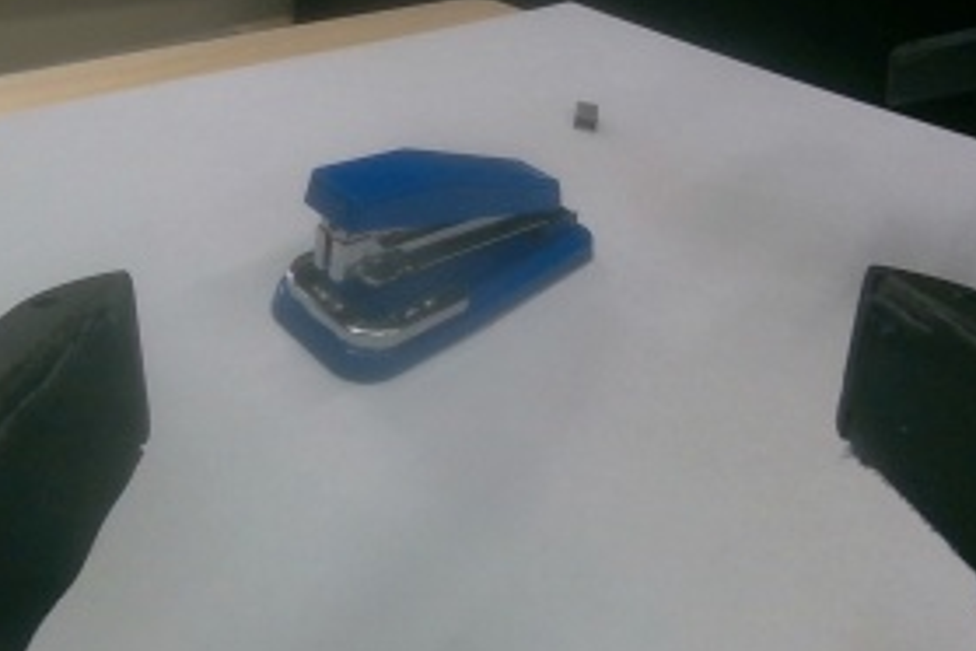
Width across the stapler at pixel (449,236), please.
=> Something like 7.0 cm.
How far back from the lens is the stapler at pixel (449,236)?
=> Around 27.6 cm.
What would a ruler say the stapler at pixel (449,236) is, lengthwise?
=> I'd say 11.1 cm.
